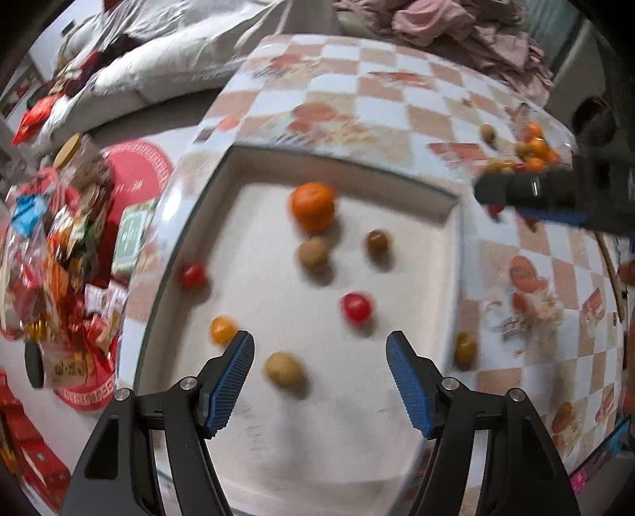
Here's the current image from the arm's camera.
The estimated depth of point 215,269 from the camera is 18.9 centimeters.
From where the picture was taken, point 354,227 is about 20.1 centimeters away.
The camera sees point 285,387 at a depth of 16.1 centimeters.
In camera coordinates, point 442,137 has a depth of 24.1 centimeters.
